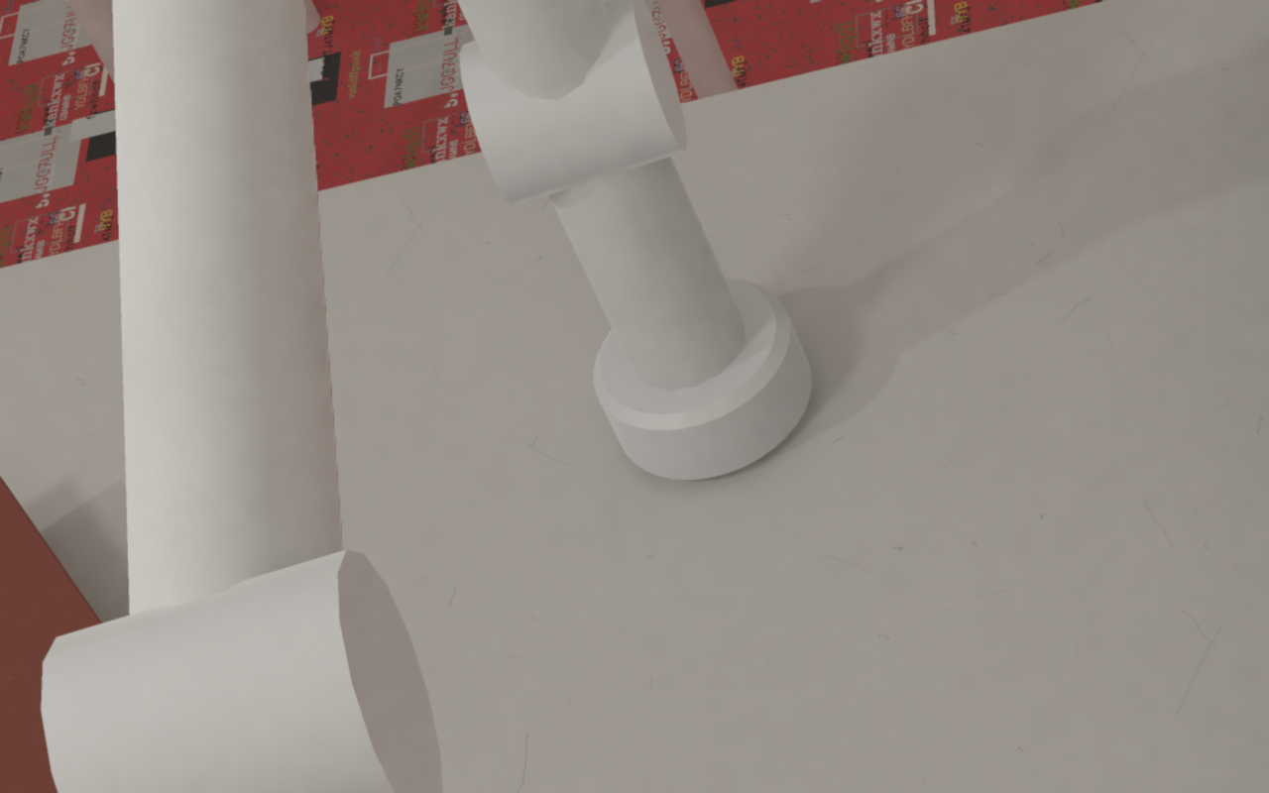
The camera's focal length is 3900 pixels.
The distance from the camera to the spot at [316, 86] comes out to 3.12 metres.
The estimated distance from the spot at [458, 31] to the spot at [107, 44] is 0.48 metres.
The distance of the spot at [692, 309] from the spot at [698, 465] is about 0.06 metres.
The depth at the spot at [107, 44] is 2.69 metres.
